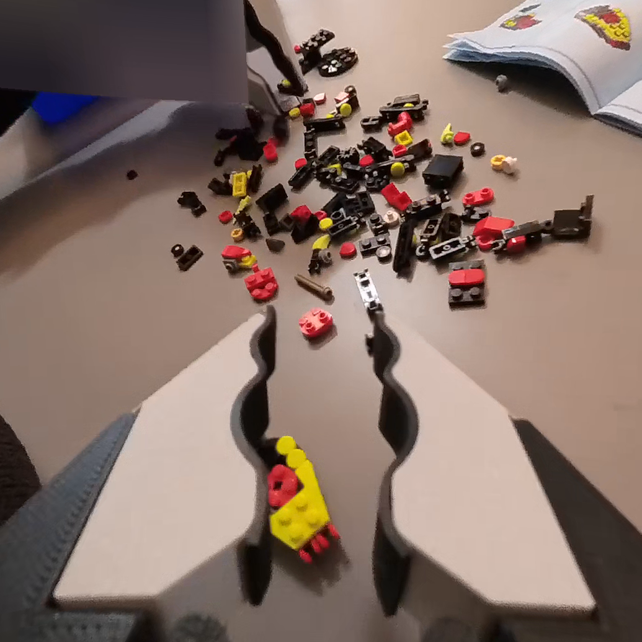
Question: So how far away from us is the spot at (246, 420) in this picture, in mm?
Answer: 97 mm, roughly.

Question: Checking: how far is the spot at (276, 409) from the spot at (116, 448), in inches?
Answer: Around 5.6 in.

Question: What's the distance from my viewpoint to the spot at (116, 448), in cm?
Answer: 8.4 cm from the camera.

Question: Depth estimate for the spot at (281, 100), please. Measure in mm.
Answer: The depth is 396 mm.

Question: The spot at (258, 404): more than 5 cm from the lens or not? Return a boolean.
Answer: true

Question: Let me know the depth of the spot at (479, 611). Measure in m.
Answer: 0.060 m.

